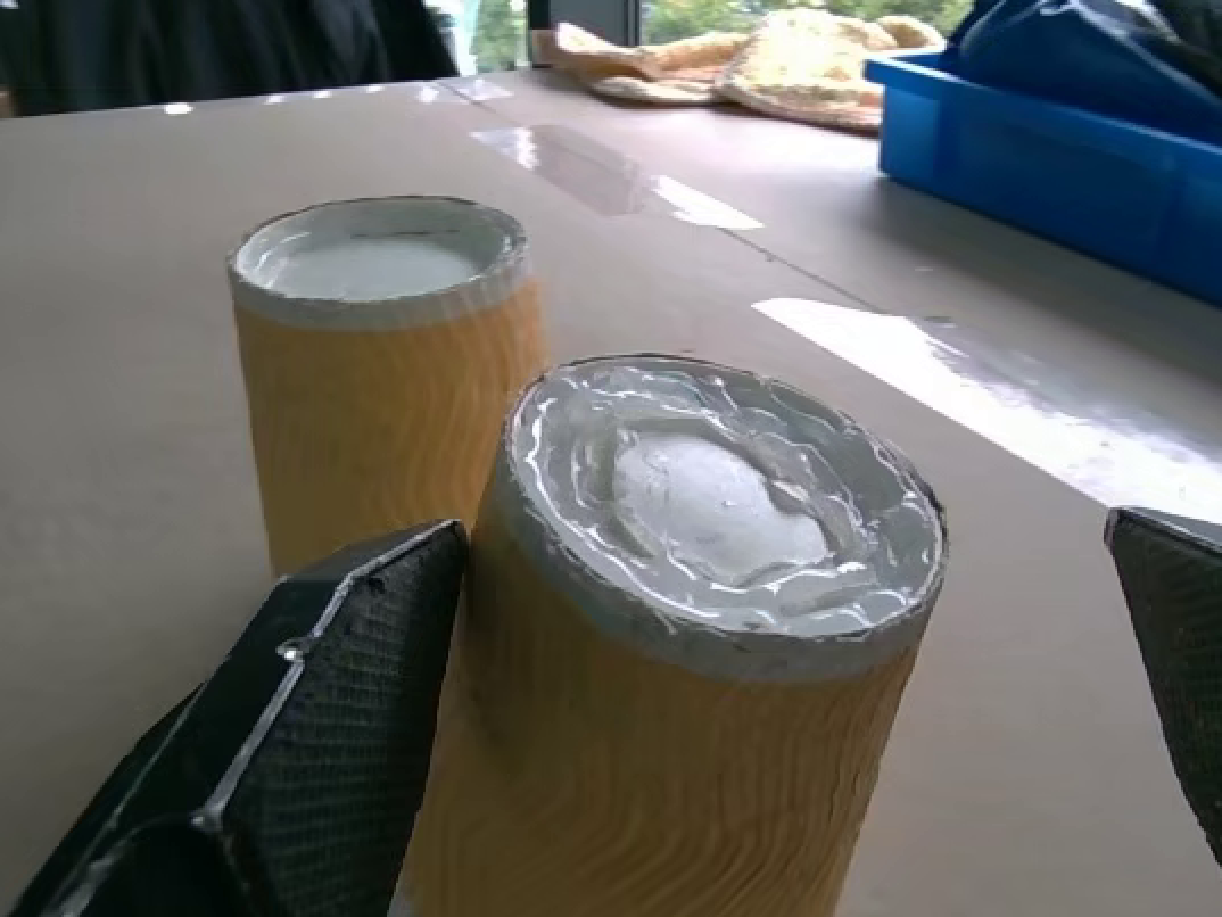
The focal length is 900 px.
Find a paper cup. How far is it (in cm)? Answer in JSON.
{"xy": [387, 319], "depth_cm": 13.8}
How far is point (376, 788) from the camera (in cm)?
7.4
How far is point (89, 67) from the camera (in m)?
0.799
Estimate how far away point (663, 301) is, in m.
0.334
